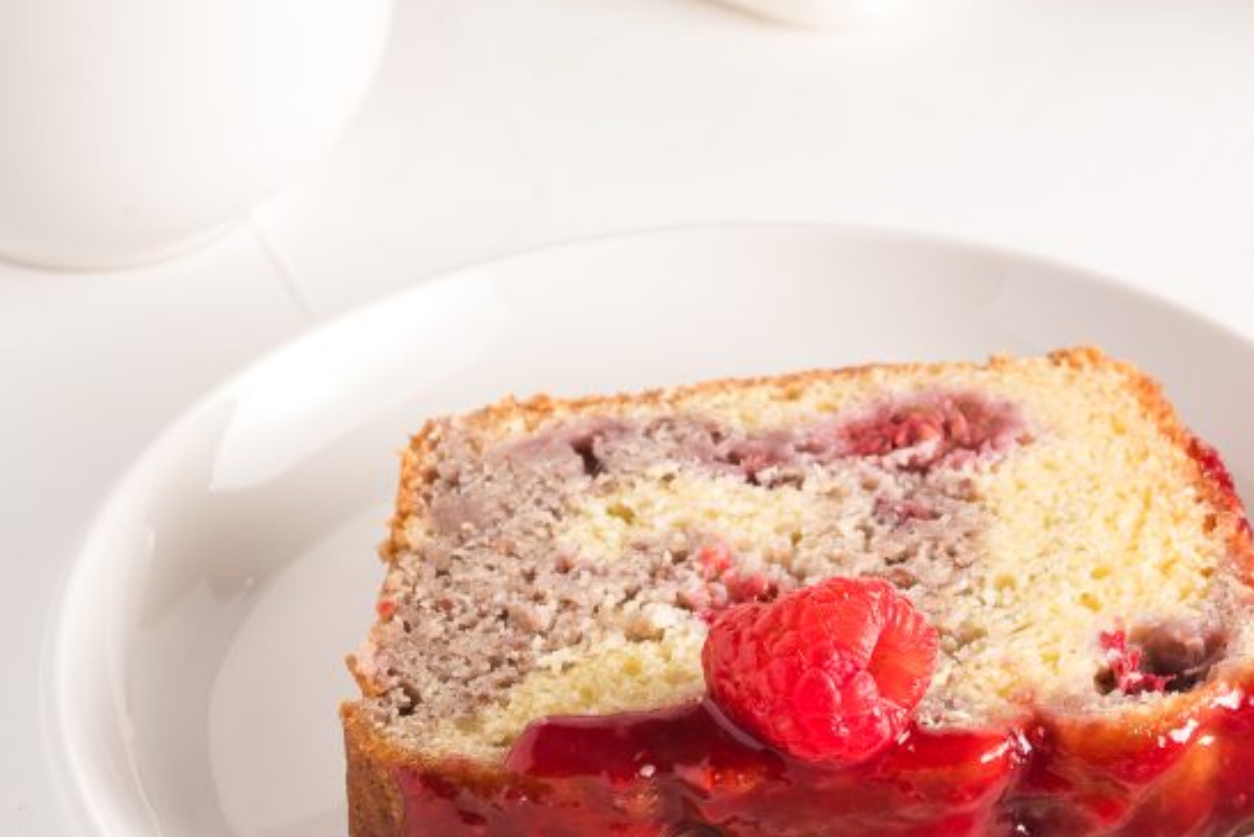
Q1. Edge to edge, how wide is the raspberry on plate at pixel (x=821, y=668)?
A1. Something like 28mm.

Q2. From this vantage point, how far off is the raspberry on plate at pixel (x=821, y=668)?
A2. Maybe 535mm.

